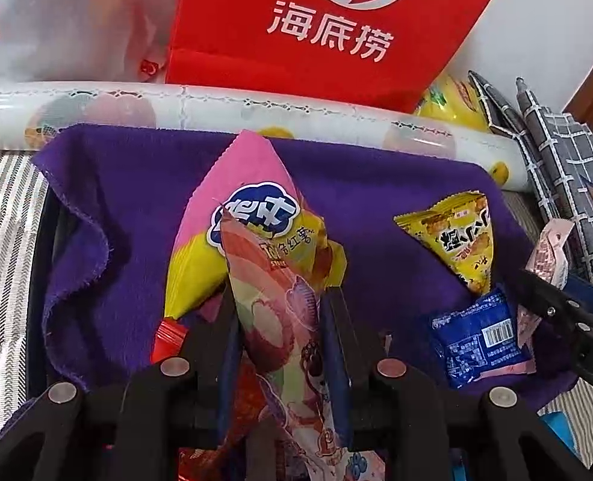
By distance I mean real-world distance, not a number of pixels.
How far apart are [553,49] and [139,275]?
2.079 feet

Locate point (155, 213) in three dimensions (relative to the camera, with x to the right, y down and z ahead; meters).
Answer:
(-0.080, -0.014, 0.198)

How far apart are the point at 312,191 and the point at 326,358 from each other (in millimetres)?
167

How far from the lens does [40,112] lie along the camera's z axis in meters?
0.168

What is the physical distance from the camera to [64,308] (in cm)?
13.6

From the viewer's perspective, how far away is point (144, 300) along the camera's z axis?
172mm

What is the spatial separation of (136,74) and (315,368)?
10.41 inches

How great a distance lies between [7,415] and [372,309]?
20.8 centimetres

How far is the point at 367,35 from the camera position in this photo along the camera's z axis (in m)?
0.244

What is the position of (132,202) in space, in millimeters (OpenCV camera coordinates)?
(-94, -20, 196)

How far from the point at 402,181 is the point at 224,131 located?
14.4cm

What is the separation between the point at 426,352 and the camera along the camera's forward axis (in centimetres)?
21.2

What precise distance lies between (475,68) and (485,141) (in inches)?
7.46

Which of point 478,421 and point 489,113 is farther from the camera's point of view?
point 489,113

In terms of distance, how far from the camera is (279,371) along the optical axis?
3.92 inches

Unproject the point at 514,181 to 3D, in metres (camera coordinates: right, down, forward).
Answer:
(0.242, -0.060, 0.356)

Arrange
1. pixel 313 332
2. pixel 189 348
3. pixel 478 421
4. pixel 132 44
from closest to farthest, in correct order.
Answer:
pixel 478 421
pixel 189 348
pixel 313 332
pixel 132 44

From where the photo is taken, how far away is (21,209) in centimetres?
17.5

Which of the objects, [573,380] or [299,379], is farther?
[573,380]

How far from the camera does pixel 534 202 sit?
398 millimetres

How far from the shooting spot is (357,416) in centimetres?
6.9

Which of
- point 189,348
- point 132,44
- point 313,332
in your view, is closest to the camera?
point 189,348

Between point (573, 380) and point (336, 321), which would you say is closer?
point (336, 321)
